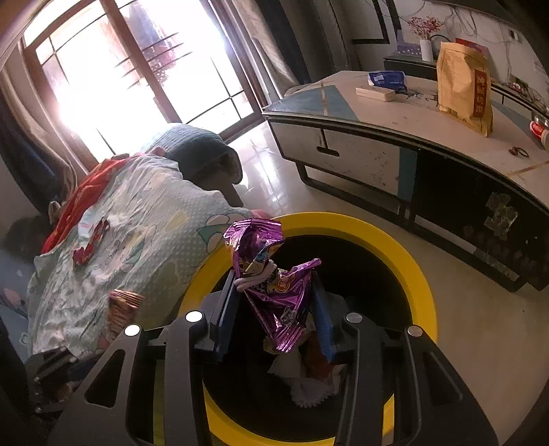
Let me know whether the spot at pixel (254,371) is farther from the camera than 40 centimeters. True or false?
False
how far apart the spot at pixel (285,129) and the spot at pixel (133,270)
Approx. 79.3 centimeters
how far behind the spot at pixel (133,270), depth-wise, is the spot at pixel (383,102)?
Approx. 35.3 centimeters
